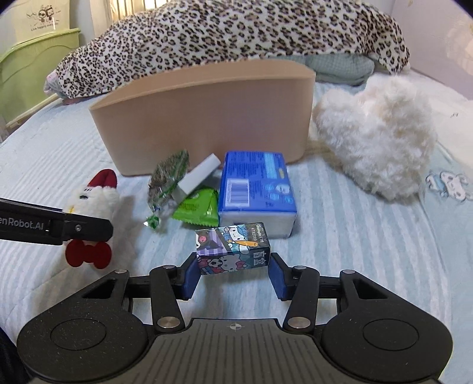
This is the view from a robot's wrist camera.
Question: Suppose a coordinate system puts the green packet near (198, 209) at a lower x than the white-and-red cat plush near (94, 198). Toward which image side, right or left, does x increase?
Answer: left

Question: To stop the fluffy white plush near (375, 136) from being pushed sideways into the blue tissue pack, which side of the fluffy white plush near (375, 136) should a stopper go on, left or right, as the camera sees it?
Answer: left

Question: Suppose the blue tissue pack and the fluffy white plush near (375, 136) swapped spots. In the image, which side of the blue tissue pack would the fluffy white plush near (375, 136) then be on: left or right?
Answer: left

